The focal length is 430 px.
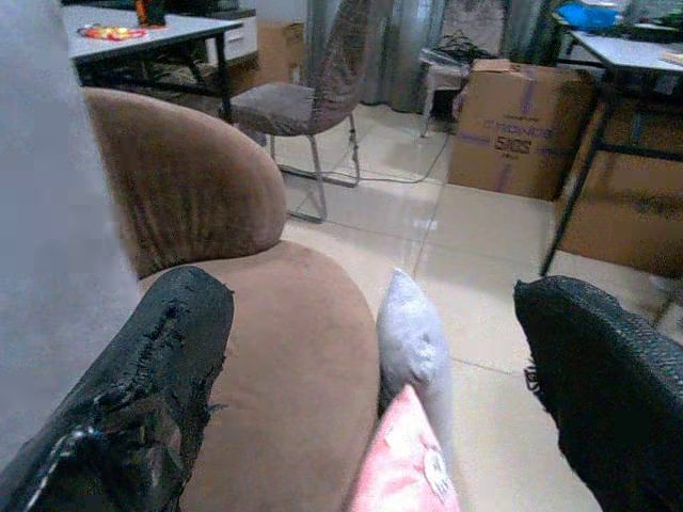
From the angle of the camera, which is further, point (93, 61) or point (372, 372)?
point (93, 61)

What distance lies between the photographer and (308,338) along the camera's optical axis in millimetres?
687

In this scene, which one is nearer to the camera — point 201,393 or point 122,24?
point 201,393

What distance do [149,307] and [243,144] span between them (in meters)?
0.816

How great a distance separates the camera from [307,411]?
1.909ft

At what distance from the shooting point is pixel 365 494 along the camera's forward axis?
1.738 feet

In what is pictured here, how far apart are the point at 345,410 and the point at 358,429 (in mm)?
31

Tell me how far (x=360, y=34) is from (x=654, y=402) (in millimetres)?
1469

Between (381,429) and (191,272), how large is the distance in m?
0.572

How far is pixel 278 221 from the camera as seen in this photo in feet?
3.011

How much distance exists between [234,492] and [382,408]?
0.271 meters

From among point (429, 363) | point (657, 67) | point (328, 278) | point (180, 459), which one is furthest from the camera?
point (657, 67)

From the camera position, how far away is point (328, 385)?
623 millimetres

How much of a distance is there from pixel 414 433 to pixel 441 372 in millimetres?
128

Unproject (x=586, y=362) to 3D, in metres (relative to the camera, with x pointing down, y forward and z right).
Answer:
(0.020, 0.080, 0.045)

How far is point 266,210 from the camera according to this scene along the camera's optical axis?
879 millimetres

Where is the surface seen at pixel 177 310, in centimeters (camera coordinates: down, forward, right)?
(1.0, 7.5, -2.8)

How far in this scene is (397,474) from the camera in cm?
55.7

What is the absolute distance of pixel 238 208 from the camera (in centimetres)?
84.7

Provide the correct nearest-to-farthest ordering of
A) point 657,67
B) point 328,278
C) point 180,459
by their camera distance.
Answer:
point 180,459, point 328,278, point 657,67

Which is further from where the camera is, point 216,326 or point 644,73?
point 644,73

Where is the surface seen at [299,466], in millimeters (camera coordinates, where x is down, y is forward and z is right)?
(258, 524, -50)

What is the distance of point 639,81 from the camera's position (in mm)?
1217
